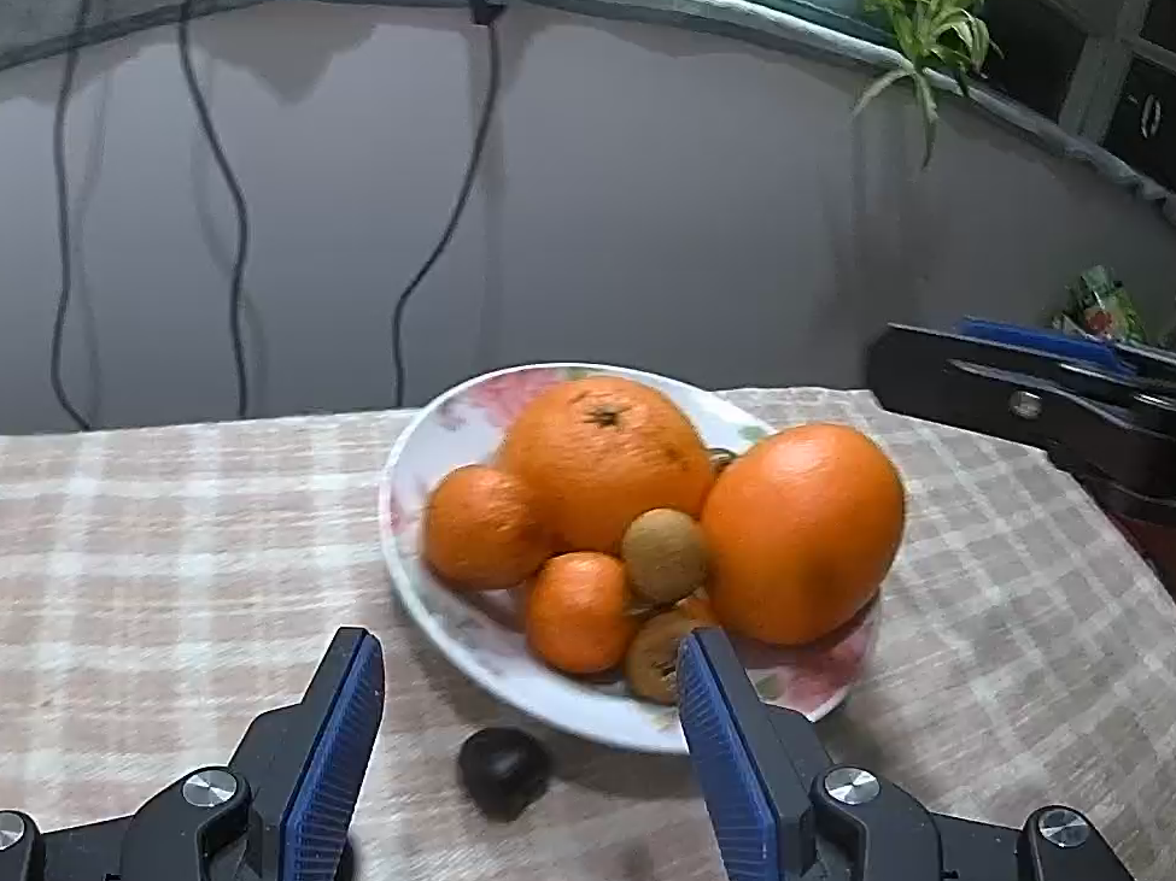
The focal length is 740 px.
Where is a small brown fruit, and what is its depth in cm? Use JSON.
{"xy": [662, 548], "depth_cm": 20.9}
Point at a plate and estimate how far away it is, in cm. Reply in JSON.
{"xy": [474, 630], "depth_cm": 21.1}
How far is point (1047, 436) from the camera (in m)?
0.113
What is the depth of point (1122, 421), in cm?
9.2
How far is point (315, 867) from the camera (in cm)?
7.1
